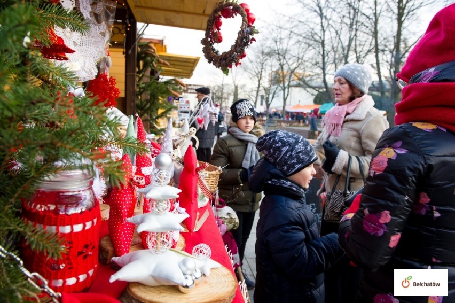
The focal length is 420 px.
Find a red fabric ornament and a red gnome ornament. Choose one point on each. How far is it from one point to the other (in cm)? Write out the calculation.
Red fabric ornament: pixel (123, 211), depth ≈ 91.1 cm
Red gnome ornament: pixel (142, 174), depth ≈ 116.1 cm
Difference in the image plane ≈ 6.7 cm
Depth difference = 116.1 − 91.1 = 25.0 cm
Distance = √(difference in the image plane² + depth difference²) = √(6.7² + 25.0²) = 25.9 cm
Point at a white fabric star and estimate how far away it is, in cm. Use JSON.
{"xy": [157, 267], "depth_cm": 76.0}
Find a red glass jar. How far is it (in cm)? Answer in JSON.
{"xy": [72, 224], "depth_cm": 70.7}
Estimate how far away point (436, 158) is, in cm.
90.8
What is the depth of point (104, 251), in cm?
89.3
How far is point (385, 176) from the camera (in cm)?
93.6
